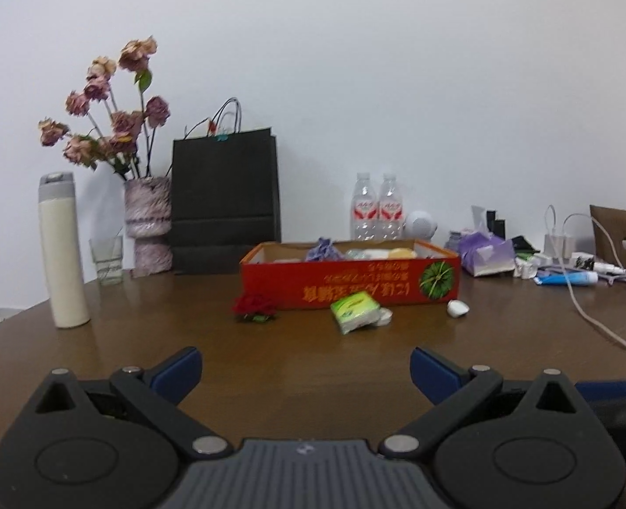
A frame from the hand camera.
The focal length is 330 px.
Input: Determine whether point (170, 215) is positioned at a distance of less than 40 centimeters from the camera.
Output: No.
Input: What's the distance to point (232, 0) from the camera position?
Output: That's 72.5 centimeters.
Input: what depth is point (420, 212) at
Output: Close to 77.0 centimeters.
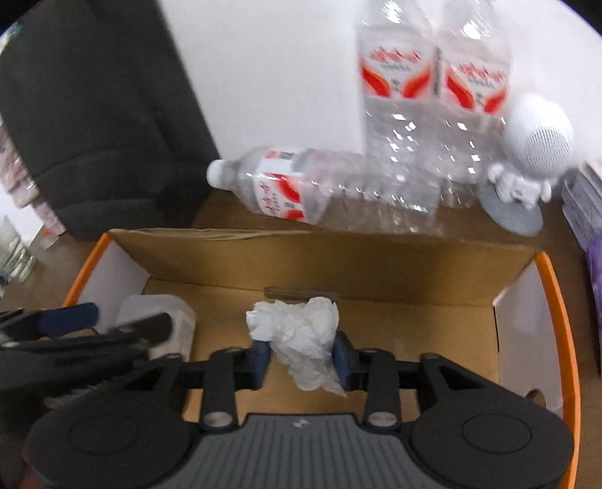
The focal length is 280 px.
Input: Determine whether point (444, 174) is positioned at a distance of less than 10 centimeters from the camera.
Output: No.
Input: What's the distance to point (520, 195) from the camera position?
Output: That's 20.2 centimeters.
Input: what depth is point (387, 67) at
Output: Close to 15.3 centimeters.
